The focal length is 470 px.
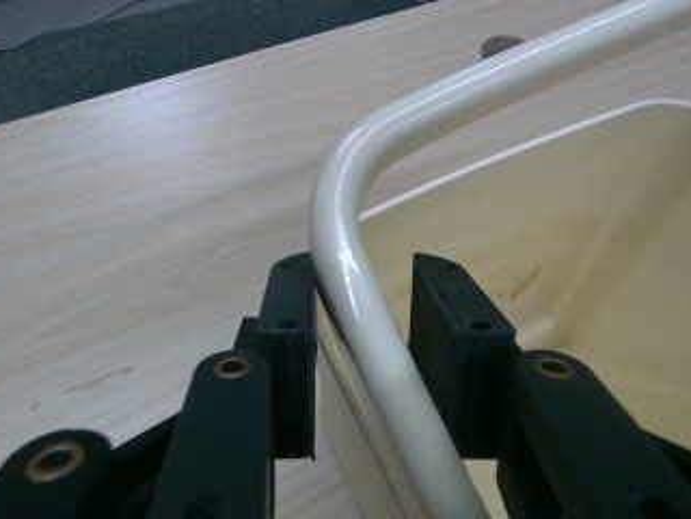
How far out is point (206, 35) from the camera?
1.327 metres

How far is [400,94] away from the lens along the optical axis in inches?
14.13

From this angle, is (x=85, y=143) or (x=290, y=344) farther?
(x=85, y=143)

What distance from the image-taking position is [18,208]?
0.284 meters

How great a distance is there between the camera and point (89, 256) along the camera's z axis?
0.273 m

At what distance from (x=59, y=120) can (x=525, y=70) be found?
1.070 feet

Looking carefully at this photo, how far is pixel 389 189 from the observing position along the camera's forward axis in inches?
12.41

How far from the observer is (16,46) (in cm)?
124.6

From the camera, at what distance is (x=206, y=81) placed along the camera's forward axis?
350 millimetres

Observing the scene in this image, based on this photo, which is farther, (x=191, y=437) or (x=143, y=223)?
(x=143, y=223)

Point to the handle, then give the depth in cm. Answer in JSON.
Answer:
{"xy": [344, 195], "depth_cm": 9.3}

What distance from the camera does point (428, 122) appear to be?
0.334ft

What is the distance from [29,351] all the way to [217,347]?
0.101 meters

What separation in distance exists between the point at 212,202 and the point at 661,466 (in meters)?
0.280

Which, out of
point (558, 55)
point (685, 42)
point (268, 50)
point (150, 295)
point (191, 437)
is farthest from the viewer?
point (685, 42)

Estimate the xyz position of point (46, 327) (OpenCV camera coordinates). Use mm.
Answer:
(-165, 38, 251)

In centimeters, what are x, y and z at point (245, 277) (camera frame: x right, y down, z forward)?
(-6.0, 1.1, 27.5)

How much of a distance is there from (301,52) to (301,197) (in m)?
0.142
